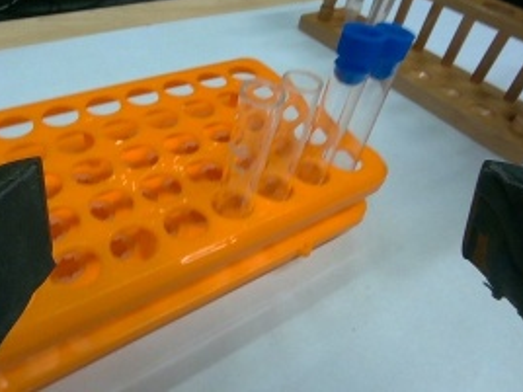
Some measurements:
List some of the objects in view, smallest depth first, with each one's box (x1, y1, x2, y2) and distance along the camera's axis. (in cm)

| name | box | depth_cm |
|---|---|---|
| clear test tube | [213, 78, 285, 218] | 15.6 |
| clear test tube | [258, 70, 326, 201] | 15.8 |
| clear test tube | [332, 23, 414, 168] | 16.5 |

